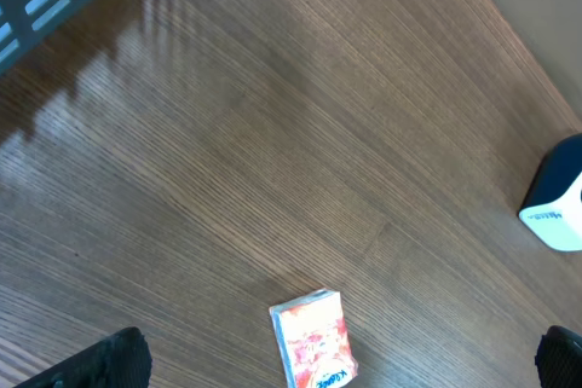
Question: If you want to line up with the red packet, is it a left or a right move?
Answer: Left, I think.

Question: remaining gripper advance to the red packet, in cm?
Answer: 15.6 centimetres ahead.

